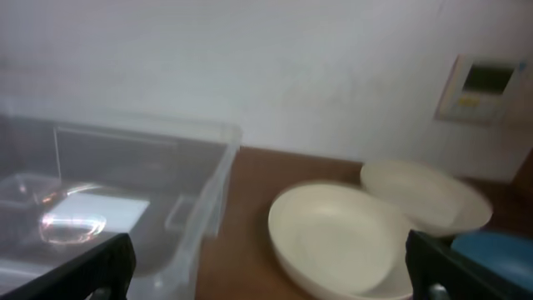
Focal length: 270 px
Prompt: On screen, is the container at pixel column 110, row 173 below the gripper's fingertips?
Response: no

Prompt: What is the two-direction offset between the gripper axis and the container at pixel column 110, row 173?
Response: 24.9 centimeters to the left; 14.4 centimeters down

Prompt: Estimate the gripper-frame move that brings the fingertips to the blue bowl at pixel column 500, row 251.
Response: 31.4 centimeters to the right; 20.1 centimeters down; 19.8 centimeters forward

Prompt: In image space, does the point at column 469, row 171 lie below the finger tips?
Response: no

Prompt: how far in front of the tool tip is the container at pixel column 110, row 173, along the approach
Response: 30.3 centimeters

